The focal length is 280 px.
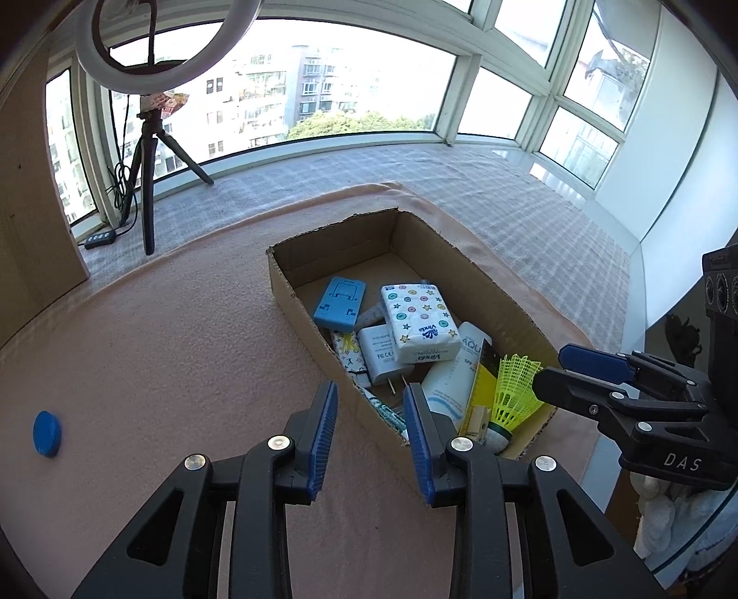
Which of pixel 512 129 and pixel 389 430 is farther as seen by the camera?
pixel 512 129

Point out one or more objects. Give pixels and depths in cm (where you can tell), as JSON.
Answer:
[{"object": "blue round cap", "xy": [48, 433]}, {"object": "star-patterned tissue pack", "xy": [419, 323], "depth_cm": 22.3}, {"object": "blue phone stand", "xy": [340, 303], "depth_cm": 26.2}, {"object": "cardboard box", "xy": [295, 300], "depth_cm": 20.7}, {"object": "pink cloth", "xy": [161, 346], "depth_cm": 22.3}, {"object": "shuttlecock", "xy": [514, 391], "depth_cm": 20.1}]

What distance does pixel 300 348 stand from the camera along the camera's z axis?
0.254m

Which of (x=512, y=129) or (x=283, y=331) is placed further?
(x=512, y=129)

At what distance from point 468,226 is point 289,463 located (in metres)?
0.466

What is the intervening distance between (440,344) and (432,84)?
796 millimetres

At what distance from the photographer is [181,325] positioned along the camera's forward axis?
9.51 inches

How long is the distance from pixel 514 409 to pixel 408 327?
0.360 ft

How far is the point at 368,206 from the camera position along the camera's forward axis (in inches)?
16.51

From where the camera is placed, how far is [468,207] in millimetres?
497

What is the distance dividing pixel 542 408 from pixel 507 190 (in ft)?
2.009

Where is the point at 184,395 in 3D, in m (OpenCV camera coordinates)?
(-0.163, 0.070, 0.203)

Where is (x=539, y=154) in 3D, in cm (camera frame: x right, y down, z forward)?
(87.5, -83.5, 111.2)

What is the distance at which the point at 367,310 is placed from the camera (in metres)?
0.287

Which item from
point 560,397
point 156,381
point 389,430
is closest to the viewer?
point 560,397

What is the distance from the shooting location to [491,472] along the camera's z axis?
0.062 m

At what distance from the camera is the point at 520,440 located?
0.601ft

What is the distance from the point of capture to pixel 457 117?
69.1cm
